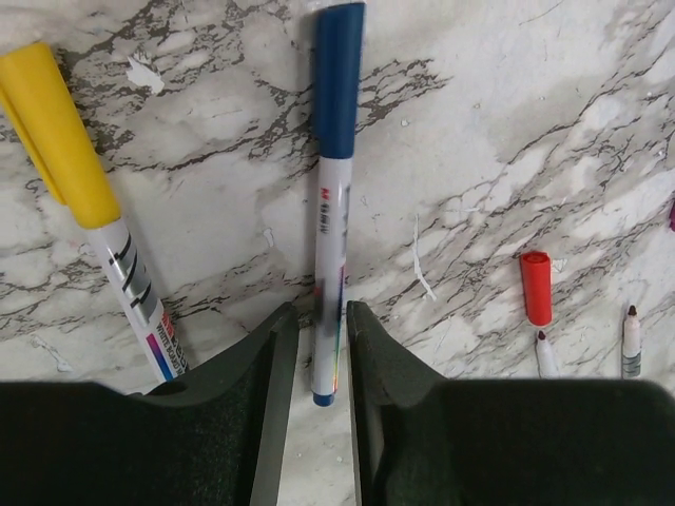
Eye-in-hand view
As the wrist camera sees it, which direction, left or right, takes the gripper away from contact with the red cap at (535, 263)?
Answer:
Left.
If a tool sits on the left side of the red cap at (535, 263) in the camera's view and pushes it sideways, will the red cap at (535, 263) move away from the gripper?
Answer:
Yes.
